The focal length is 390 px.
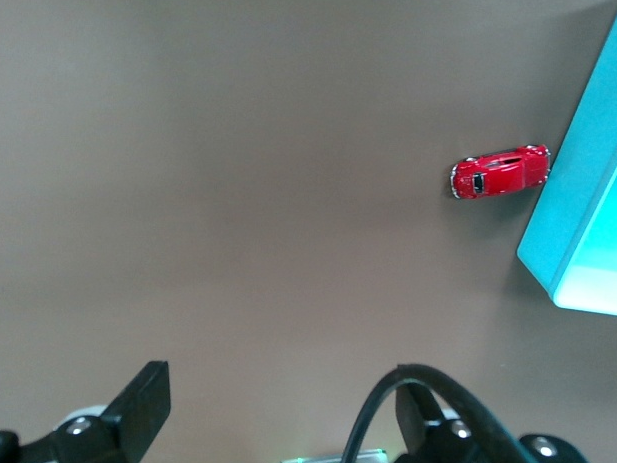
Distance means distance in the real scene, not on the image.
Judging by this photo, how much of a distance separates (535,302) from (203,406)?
0.453 metres

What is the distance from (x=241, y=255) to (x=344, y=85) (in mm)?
213

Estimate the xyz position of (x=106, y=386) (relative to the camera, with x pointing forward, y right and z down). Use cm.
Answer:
(49.6, -26.0, 20.0)

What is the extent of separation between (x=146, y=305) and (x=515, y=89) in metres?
0.472

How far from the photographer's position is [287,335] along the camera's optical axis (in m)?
0.483

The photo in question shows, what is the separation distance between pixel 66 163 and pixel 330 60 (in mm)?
286

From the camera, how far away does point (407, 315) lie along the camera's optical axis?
48.3 cm

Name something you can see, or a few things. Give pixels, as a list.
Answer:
- box [589, 230]

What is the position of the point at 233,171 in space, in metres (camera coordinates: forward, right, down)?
(0.406, -0.079, -0.063)

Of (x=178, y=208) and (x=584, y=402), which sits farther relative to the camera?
(x=584, y=402)

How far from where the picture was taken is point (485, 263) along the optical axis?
18.25 inches

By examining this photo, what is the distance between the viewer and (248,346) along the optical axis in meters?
0.485

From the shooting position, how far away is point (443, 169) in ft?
1.374

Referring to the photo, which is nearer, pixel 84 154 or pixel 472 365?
pixel 84 154

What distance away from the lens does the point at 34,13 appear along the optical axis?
34.6 centimetres

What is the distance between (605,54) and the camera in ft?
1.186

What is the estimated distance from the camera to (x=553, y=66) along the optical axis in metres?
0.386
